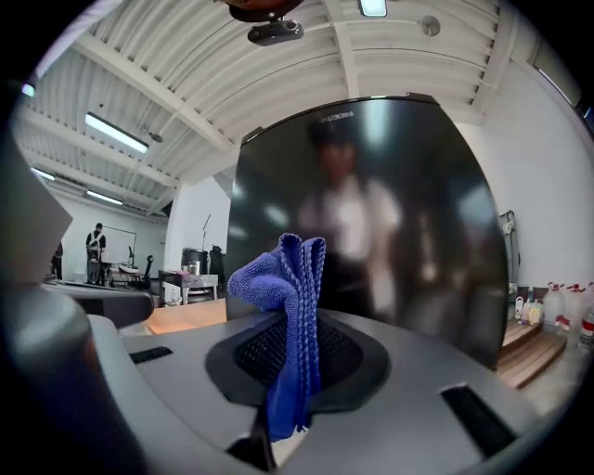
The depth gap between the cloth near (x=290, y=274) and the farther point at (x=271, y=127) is 0.119 m.
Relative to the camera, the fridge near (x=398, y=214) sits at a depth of 0.125 m.
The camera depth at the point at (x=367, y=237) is 0.134 m.
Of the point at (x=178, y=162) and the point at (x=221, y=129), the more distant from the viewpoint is the point at (x=178, y=162).
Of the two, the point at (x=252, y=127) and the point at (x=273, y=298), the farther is the point at (x=252, y=127).
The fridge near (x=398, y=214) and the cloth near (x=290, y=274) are 0.120 m apart.
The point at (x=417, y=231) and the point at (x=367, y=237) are 0.052 m apart.
